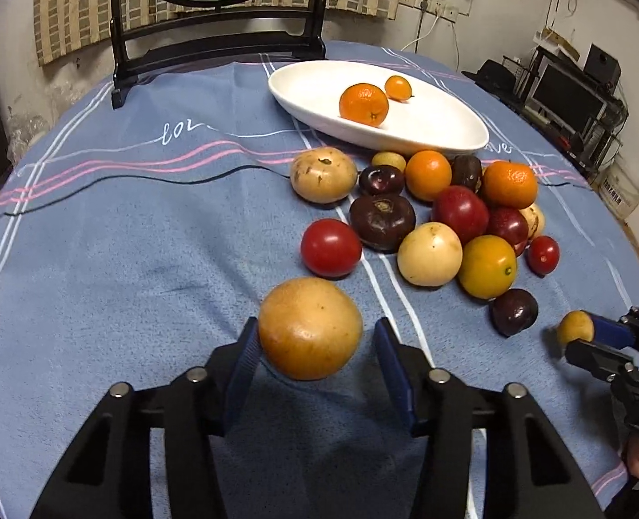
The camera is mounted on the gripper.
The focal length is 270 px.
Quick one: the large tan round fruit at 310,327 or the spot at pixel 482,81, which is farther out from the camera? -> The spot at pixel 482,81.
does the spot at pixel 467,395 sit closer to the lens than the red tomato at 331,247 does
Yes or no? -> Yes.
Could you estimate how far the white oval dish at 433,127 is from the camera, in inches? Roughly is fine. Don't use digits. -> Eleven inches.
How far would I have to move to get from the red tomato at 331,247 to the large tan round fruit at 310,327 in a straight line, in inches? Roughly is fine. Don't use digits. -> Two inches.
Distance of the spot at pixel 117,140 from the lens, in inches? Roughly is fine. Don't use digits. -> Eight inches.
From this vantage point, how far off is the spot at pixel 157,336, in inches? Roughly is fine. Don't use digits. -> Five inches.
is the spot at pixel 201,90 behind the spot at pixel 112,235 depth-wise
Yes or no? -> Yes.
